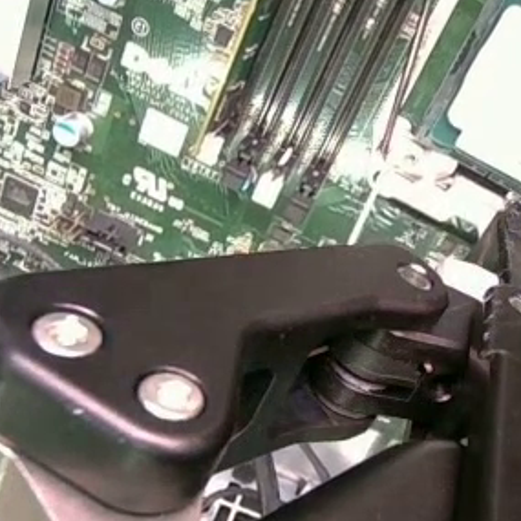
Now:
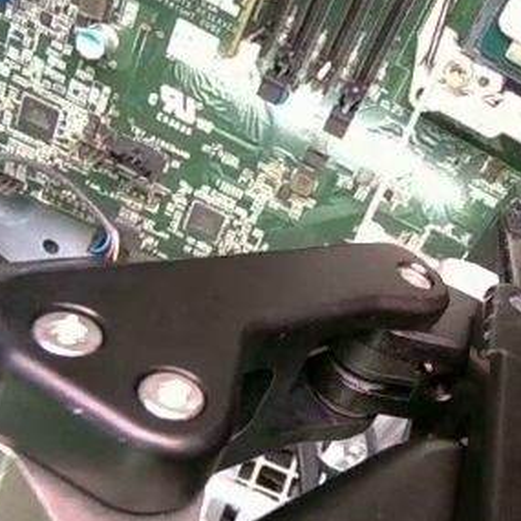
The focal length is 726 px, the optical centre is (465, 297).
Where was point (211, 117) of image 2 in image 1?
[181, 196]
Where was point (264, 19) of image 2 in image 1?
[227, 113]
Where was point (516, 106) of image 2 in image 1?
[467, 189]
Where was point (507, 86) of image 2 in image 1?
[458, 171]
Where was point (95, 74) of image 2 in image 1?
[72, 156]
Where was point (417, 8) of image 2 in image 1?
[372, 100]
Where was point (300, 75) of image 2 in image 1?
[264, 160]
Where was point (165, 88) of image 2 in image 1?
[138, 170]
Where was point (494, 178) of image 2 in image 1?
[449, 251]
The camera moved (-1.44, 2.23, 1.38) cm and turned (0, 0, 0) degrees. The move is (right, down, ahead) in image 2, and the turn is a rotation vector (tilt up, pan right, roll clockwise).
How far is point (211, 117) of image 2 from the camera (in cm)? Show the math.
Match in image 1: (181, 196)
Lens distortion: small
Without the rotation = (181, 196) rotated by (0, 0, 0) degrees = (181, 196)
Shift in y = 196 - 117 = 79 px
Pixels from centre = 196 - 297 = -101 px
Depth = (focal length * move down - pixels from centre * move ahead) / shift = (726 * 2.23 - (-101) * 1.38) / 79 = (1618.98 - (-139.38)) / 79 = 1758.36 / 79 = 22.3 cm
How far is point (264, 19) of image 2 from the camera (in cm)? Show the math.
Match in image 1: (227, 113)
Lens distortion: small
Without the rotation = (227, 113) rotated by (0, 0, 0) degrees = (227, 113)
Shift in y = 113 - 19 = 94 px
Pixels from centre = 113 - 297 = -184 px
Depth = (focal length * move down - pixels from centre * move ahead) / shift = (726 * 2.23 - (-184) * 1.38) / 94 = (1618.98 - (-253.92)) / 94 = 1872.9 / 94 = 19.9 cm
